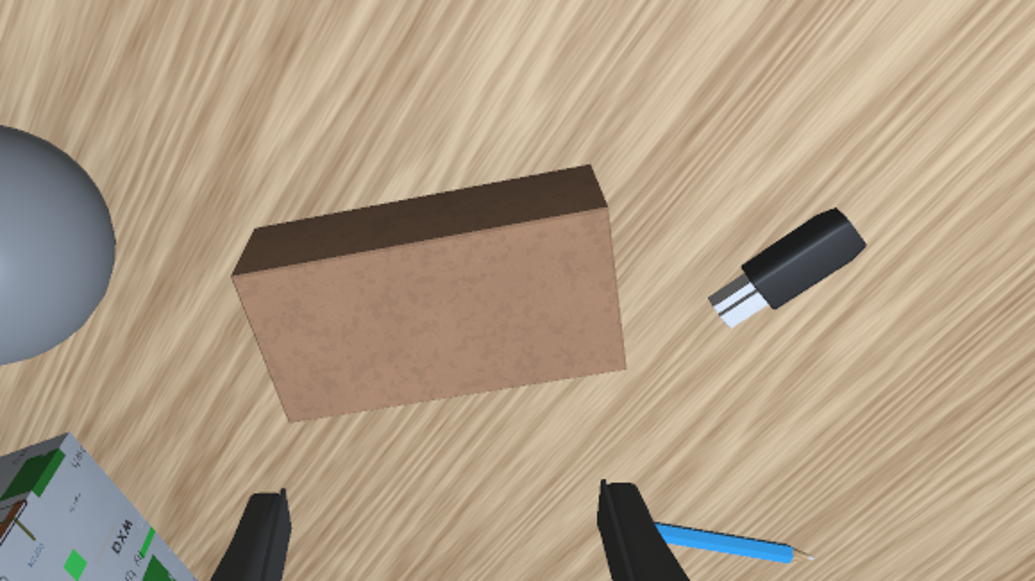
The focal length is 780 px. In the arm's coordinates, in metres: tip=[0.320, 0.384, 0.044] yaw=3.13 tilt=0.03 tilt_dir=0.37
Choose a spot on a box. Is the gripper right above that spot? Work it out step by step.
Box: pixel (437, 295)
Going straight down, the gripper lands at: (447, 270)
Error right in the image ~ -0.003 m
Error up in the image ~ -0.008 m
Image right, in the arm's axes = (cos(yaw), sin(yaw)) = (cos(3.13), sin(3.13)) = (-1.000, 0.012)
Image up, in the arm's axes = (-sin(yaw), cos(yaw)) = (-0.012, -1.000)
Move = error right * image right + error up * image up = -0.003 * (-1.000, 0.012) + (-0.008) * (-0.012, -1.000) = (0.003, 0.008) m
Goal = tip + move = (0.320, 0.384) + (0.003, 0.008) = (0.323, 0.392) m
Distance to move = sqrt(0.003**2 + 0.008**2) = 0.009 m
Lined up (within 0.02 m)? 0.009 < 0.02, so yes
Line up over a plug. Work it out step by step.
Plug: pixel (789, 267)
Going straight down, the gripper lands at: (447, 270)
Error right in the image ~ 0.112 m
Error up in the image ~ -0.013 m
Image right, in the arm's axes = (cos(yaw), sin(yaw)) = (cos(3.13), sin(3.13)) = (-1.000, 0.012)
Image up, in the arm's axes = (-sin(yaw), cos(yaw)) = (-0.012, -1.000)
Move = error right * image right + error up * image up = 0.112 * (-1.000, 0.012) + (-0.013) * (-0.012, -1.000) = (-0.112, 0.014) m
Goal = tip + move = (0.320, 0.384) + (-0.112, 0.014) = (0.208, 0.398) m
Distance to move = sqrt((-0.112)**2 + 0.014**2) = 0.113 m
Lined up before the move (within 0.02 m)? 0.113 >= 0.02, so no
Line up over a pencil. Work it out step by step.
Pencil: pixel (730, 544)
Going straight down, the gripper lands at: (447, 270)
Error right in the image ~ 0.117 m
Error up in the image ~ -0.151 m
Image right, in the arm's axes = (cos(yaw), sin(yaw)) = (cos(3.13), sin(3.13)) = (-1.000, 0.012)
Image up, in the arm's axes = (-sin(yaw), cos(yaw)) = (-0.012, -1.000)
Move = error right * image right + error up * image up = 0.117 * (-1.000, 0.012) + (-0.151) * (-0.012, -1.000) = (-0.115, 0.152) m
Goal = tip + move = (0.320, 0.384) + (-0.115, 0.152) = (0.205, 0.536) m
Distance to move = sqrt((-0.115)**2 + 0.152**2) = 0.191 m
Lined up before the move (within 0.02 m)? 0.191 >= 0.02, so no
